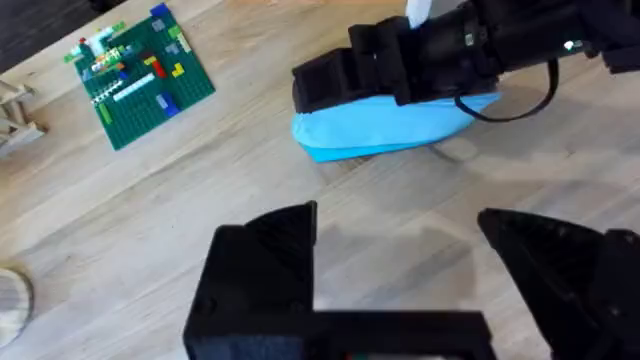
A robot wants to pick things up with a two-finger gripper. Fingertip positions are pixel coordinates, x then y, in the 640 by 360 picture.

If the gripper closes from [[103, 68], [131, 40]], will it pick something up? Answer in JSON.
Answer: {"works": false, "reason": "too_narrow"}

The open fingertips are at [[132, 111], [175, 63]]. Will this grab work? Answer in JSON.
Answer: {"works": false, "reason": "off_balance"}

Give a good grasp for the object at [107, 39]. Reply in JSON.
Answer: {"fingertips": [[103, 88], [147, 40]]}

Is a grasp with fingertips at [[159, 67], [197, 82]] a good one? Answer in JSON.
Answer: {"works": false, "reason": "misses"}

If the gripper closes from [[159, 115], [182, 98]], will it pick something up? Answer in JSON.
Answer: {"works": true}

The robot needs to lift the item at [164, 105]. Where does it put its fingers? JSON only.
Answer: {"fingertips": [[157, 113], [182, 98]]}

